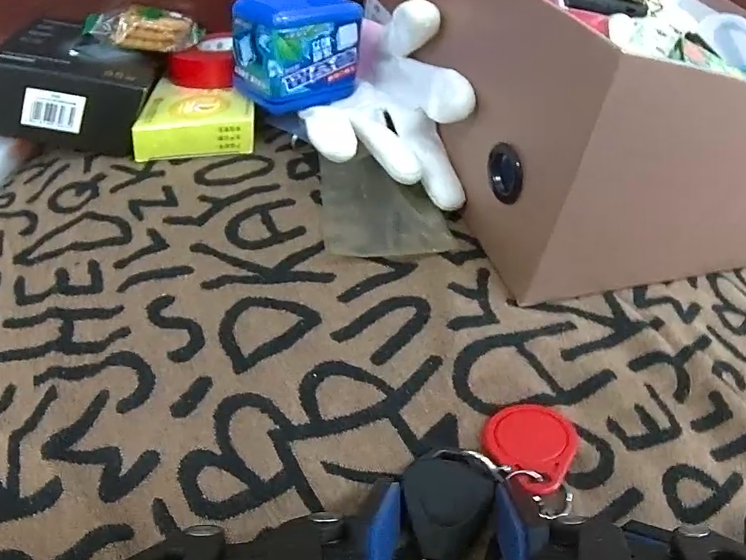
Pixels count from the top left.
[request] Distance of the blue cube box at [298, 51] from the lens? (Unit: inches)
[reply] 9.2 in
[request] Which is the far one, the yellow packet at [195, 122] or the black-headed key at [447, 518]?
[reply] the yellow packet
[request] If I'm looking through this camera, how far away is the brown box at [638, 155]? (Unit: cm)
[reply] 18.3 cm
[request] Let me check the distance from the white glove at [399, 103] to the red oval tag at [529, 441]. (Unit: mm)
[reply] 186 mm
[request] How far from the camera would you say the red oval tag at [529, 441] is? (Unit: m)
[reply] 0.177 m
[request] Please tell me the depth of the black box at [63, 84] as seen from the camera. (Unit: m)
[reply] 0.205 m
